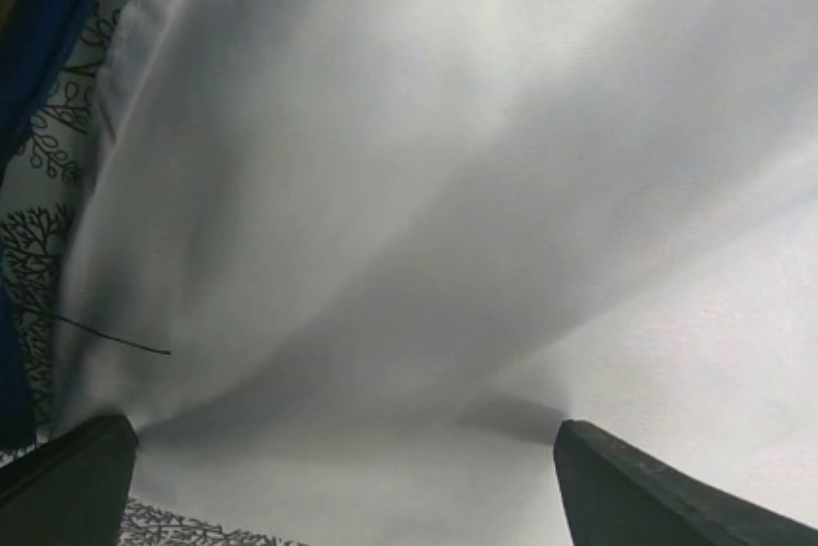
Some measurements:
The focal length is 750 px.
Relative to the TCP, is the white fabric located at (476, 161) off to the right? Answer yes or no.
Yes.

how far do I still have to push forward to be even with the white fabric located at (476, 161)
Reply in plain English.
Estimated 0.9 inches.

